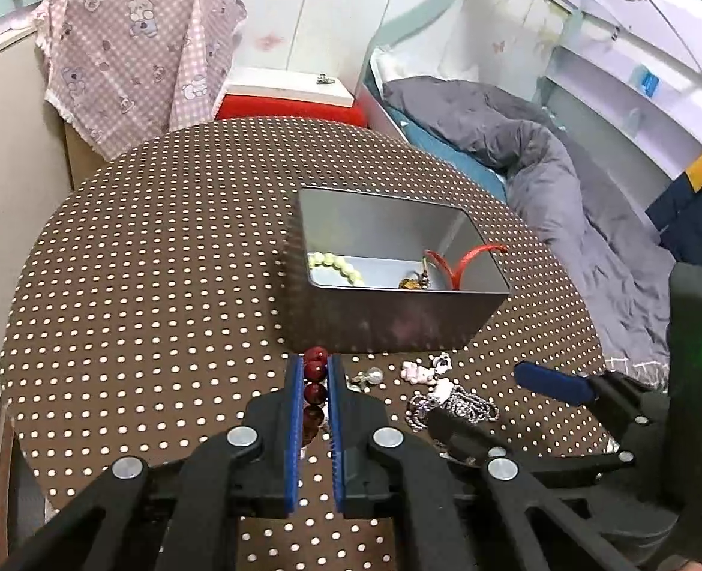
**Question:** What distance is the spot at (x=421, y=405) from the camera at? Roughly is fine.
**Answer:** Somewhere near 0.2 m.

**Question:** Who's farther from the camera here, the spot at (x=608, y=328) or the spot at (x=492, y=53)?
**Answer:** The spot at (x=492, y=53) is further away.

**Question:** Ranking the spot at (x=460, y=87) and the spot at (x=560, y=95) by distance from the camera, which comes out farther?
**Answer:** The spot at (x=560, y=95) is further.

